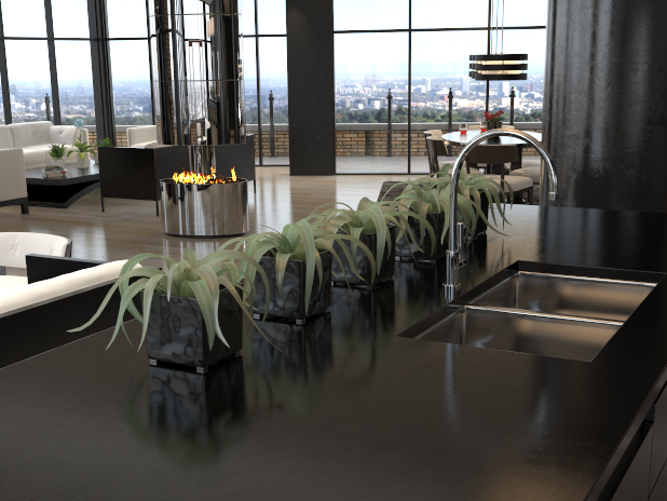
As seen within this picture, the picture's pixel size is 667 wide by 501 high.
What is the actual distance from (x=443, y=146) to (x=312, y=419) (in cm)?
891

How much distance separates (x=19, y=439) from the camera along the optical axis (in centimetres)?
152

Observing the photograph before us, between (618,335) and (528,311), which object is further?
(528,311)

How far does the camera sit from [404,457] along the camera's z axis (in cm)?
144

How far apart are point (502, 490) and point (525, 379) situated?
489 mm

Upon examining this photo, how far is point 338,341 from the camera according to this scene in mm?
2044

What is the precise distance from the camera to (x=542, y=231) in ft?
10.9

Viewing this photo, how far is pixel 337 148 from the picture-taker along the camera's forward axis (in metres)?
14.1

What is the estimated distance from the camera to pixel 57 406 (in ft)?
5.49

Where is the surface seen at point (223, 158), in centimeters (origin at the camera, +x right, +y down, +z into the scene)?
(-133, -111, 1163)

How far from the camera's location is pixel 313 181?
13.4 metres

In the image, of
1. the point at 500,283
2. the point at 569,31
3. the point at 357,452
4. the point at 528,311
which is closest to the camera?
the point at 357,452

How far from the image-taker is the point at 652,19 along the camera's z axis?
4.56 m

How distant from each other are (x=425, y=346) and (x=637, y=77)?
3061 millimetres

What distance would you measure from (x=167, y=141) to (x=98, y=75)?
6.83 metres

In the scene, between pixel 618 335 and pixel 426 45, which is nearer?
pixel 618 335

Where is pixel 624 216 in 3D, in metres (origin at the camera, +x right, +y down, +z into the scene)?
(1.09, -0.12, 3.60)

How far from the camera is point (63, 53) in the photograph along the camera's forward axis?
14667 mm

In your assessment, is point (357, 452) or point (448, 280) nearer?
point (357, 452)

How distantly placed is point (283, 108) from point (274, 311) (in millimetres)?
13268

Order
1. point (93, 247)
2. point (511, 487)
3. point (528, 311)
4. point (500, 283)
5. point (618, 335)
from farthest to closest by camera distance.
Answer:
point (93, 247), point (500, 283), point (528, 311), point (618, 335), point (511, 487)

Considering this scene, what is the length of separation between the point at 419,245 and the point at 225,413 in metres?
1.33

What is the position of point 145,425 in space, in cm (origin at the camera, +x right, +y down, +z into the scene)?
(-32, 29, 158)
